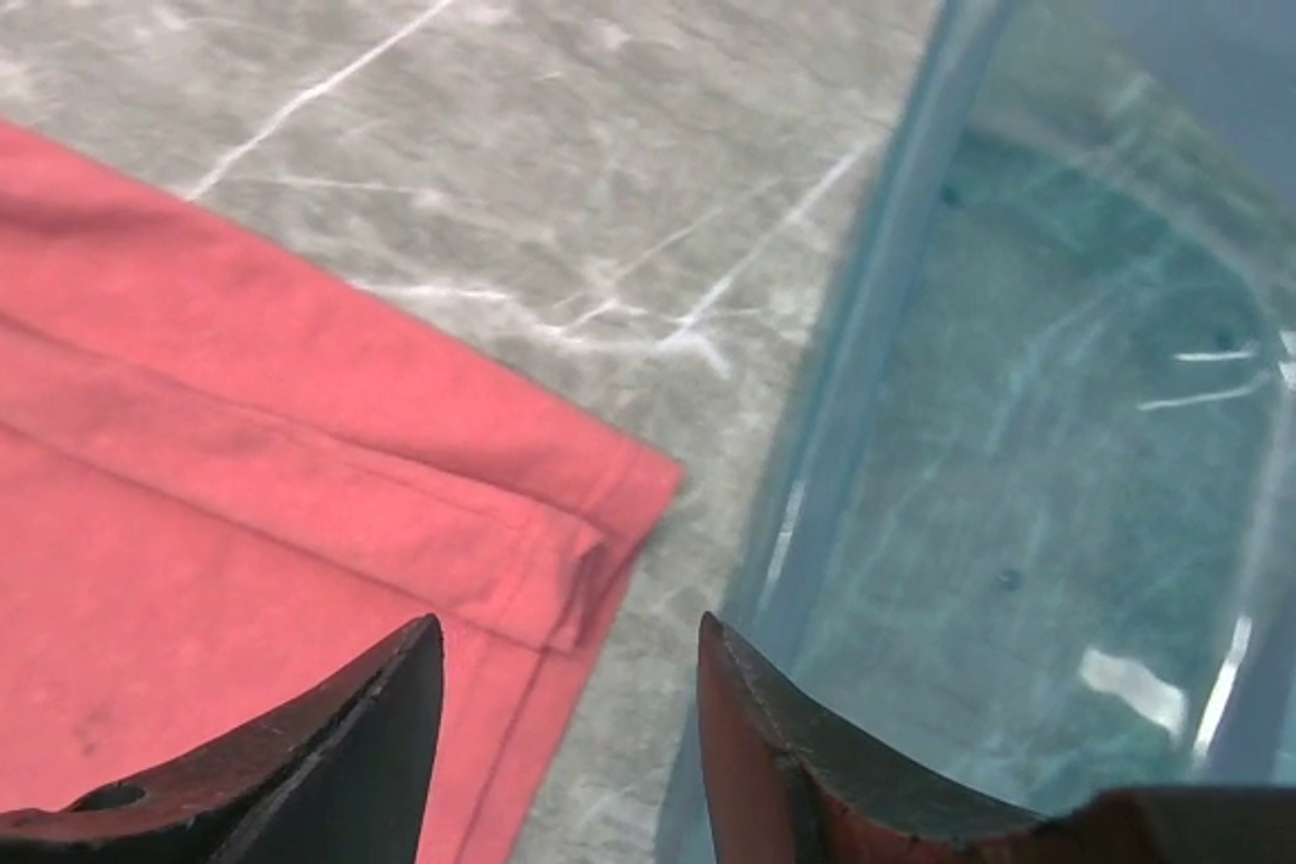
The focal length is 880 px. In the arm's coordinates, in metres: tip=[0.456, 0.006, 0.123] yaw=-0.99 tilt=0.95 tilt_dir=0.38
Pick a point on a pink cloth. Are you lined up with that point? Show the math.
Pink cloth: at (173, 468)
Going straight down, the gripper lands at: (486, 615)
Error right in the image ≈ -0.081 m
Error up in the image ≈ 0.039 m
Image right, in the arm's axes = (cos(yaw), sin(yaw)) = (cos(-0.99), sin(-0.99)) = (0.549, -0.836)
Image up, in the arm's axes = (-sin(yaw), cos(yaw)) = (0.836, 0.549)
Move = error right × image right + error up × image up = -0.081 × (0.549, -0.836) + 0.039 × (0.836, 0.549) = (-0.012, 0.089) m
Goal = tip + move = (0.456, 0.006) + (-0.012, 0.089) = (0.444, 0.095) m
Distance to move = √((-0.012)² + 0.089²) = 0.090 m
Lined up (within 0.02 m)? 0.090 ≥ 0.02, so no
